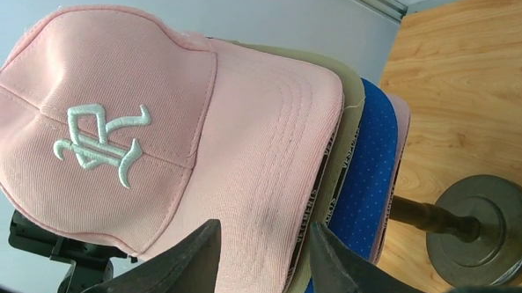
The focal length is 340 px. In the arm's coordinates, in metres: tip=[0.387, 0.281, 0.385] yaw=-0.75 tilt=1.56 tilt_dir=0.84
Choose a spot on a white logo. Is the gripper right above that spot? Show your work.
White logo: pixel (98, 143)
Spot straight below the gripper: (296, 238)
Gap right in the image: about -0.036 m
Gap up in the image: about 0.049 m
Image right, in the arm's axes = (cos(yaw), sin(yaw)) = (cos(-0.75), sin(-0.75)) = (0.732, -0.682)
Image up, in the arm's axes = (-sin(yaw), cos(yaw)) = (0.682, 0.732)
Move = gap right * image right + gap up * image up = -0.036 * (0.732, -0.682) + 0.049 * (0.682, 0.732) = (0.007, 0.060) m
New position = tip + move = (0.387, 0.281) + (0.007, 0.060) = (0.394, 0.341) m
Distance to move = sqrt(0.007^2 + 0.060^2) = 0.060 m
Lined up (within 0.02 m)? 0.060 >= 0.02, so no
